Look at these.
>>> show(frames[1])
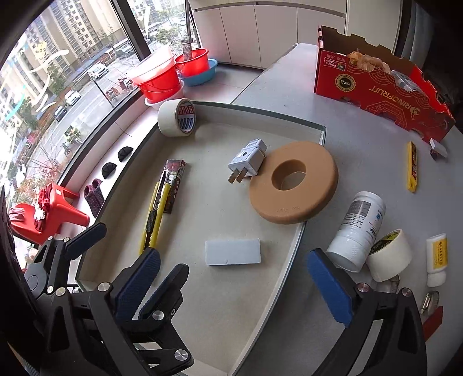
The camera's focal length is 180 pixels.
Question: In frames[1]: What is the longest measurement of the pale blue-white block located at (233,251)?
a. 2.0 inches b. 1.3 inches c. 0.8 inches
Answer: a

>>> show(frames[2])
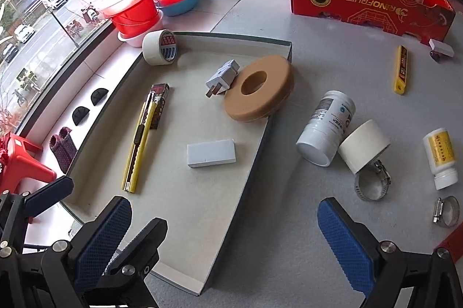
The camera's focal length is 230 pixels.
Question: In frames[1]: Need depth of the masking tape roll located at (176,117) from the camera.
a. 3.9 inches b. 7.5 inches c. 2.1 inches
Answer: b

